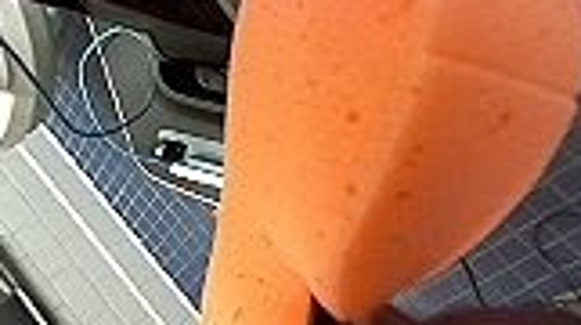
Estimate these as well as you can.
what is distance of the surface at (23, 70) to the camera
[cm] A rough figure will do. Its depth is about 43cm.
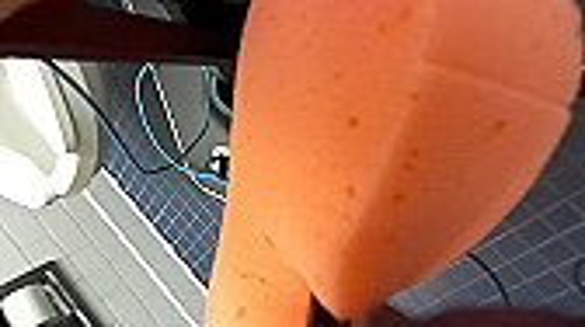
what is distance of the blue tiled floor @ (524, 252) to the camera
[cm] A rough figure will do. Its depth is about 63cm.
